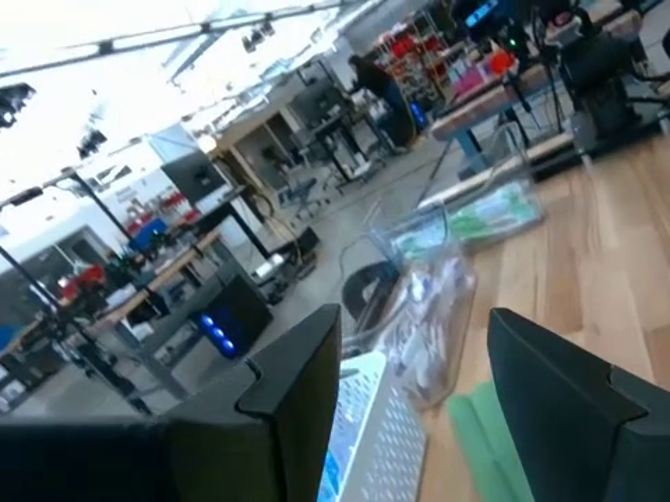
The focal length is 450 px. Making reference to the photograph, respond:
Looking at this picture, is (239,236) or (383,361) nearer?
(383,361)

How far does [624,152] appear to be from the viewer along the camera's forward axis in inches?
23.66

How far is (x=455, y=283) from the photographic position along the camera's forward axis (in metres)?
0.546

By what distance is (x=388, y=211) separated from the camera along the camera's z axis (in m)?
0.733

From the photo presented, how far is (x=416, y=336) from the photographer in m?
0.476

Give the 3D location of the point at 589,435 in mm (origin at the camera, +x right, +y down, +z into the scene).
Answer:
(37, 27, 61)

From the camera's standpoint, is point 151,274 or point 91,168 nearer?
point 151,274

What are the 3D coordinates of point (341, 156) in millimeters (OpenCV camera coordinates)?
(96, -1216, 5870)

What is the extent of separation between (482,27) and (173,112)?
520.7 cm

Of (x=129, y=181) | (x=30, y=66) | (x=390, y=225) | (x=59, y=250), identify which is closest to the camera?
(x=390, y=225)

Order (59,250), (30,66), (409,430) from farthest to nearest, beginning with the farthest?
(59,250) → (30,66) → (409,430)

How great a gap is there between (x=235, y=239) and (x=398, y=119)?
8.655 ft

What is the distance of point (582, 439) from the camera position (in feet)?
0.207

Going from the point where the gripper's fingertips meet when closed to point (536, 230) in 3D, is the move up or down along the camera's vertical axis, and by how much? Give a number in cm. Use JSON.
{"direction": "up", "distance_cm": 4.7}

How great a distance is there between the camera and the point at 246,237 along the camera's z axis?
4.677 meters

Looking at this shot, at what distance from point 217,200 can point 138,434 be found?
14.148 feet

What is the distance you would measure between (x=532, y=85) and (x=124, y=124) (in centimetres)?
444.9

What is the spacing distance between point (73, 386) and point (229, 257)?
2196 mm

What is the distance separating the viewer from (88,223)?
4.297 meters

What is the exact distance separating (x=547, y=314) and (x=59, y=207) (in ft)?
15.171

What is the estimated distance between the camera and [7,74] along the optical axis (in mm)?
2989

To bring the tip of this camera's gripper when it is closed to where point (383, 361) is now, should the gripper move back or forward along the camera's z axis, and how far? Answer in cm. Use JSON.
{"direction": "forward", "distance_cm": 26.0}

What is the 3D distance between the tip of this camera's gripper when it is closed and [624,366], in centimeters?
29.7

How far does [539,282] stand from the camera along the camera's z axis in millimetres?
476

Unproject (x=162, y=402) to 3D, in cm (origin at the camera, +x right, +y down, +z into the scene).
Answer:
(-131.4, 116.6, 360.0)

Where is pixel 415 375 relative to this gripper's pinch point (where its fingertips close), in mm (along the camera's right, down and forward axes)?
(59, 104, 335)

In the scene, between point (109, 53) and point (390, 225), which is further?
point (109, 53)
